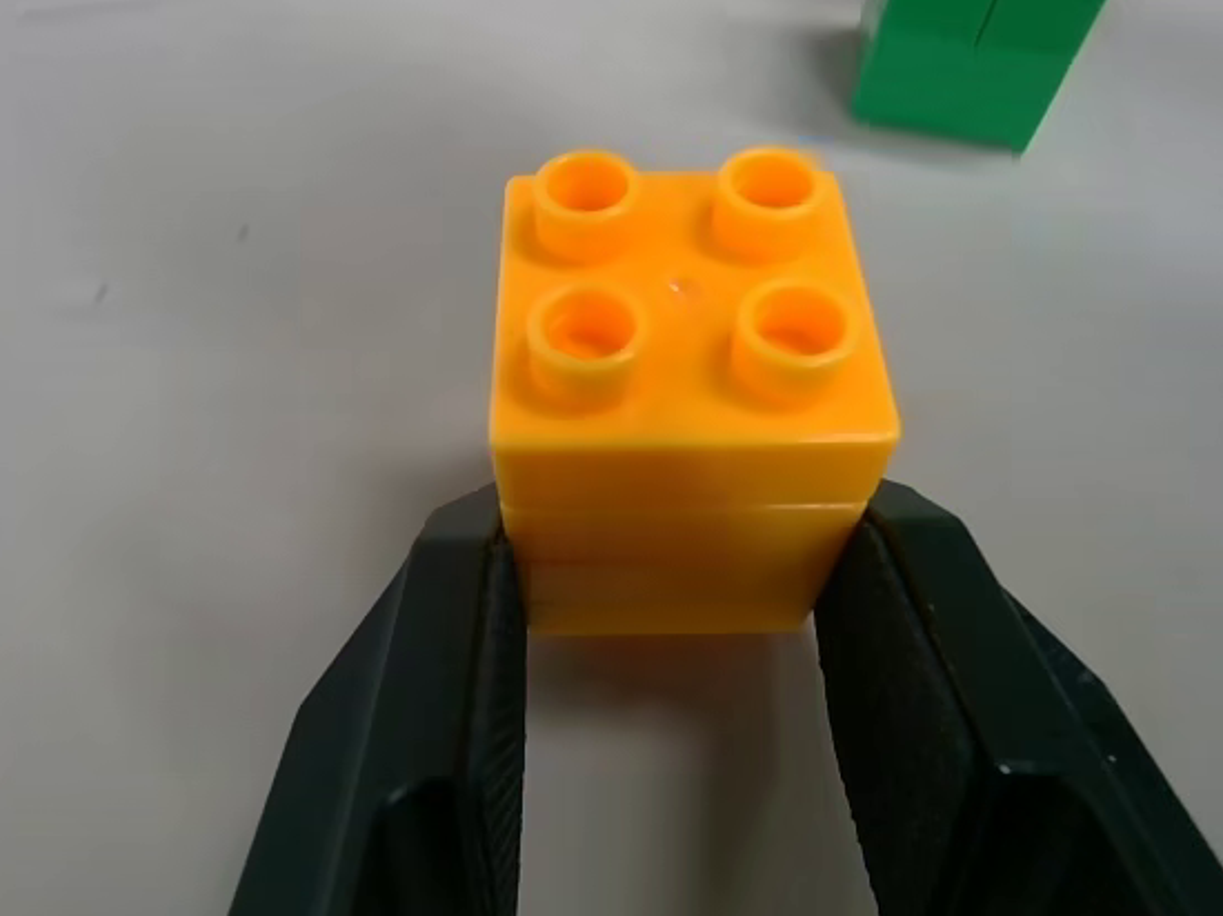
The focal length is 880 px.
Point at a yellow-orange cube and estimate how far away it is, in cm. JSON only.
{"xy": [690, 399], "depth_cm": 7.3}
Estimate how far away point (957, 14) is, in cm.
14.6
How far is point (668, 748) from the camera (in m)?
0.091
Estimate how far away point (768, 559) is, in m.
0.083
